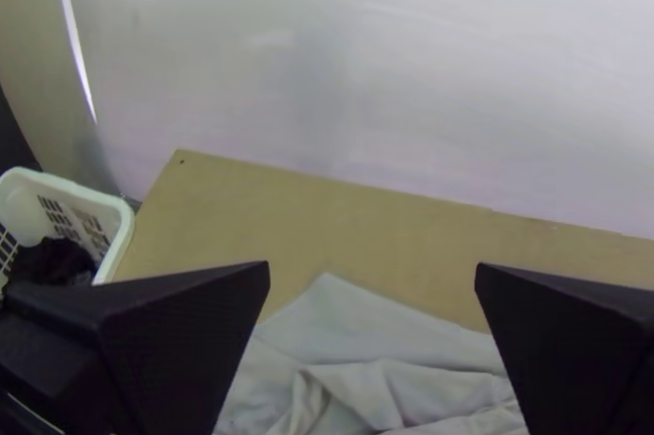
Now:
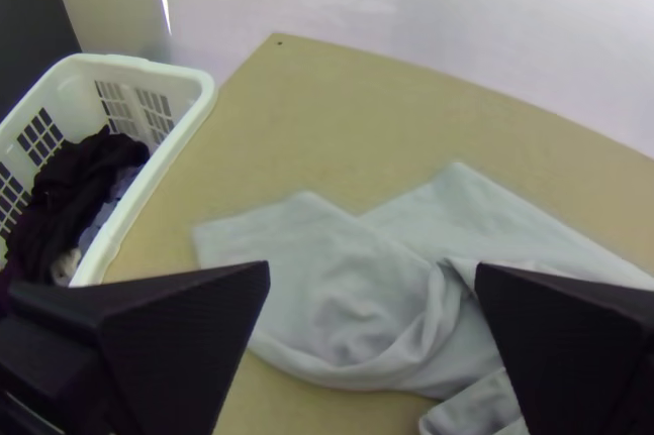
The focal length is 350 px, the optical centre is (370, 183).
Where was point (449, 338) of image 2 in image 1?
[315, 423]
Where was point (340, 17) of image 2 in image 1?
[237, 122]
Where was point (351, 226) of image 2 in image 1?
hidden
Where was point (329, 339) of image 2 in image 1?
[234, 424]
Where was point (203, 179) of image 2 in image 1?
hidden
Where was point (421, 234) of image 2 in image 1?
[294, 341]
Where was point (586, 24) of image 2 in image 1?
[464, 107]
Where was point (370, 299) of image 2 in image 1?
[257, 394]
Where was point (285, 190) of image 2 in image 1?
hidden
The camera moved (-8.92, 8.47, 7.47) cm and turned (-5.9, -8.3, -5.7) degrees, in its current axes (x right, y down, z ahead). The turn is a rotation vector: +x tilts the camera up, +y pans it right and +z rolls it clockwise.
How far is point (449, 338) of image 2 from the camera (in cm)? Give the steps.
Match in image 1: (315, 423)
Lens distortion: too large to triangulate
Estimated depth ≈ 23.9 cm
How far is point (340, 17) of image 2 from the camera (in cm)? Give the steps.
Match in image 1: (237, 122)
Lens distortion: too large to triangulate
Estimated depth ≈ 54.1 cm
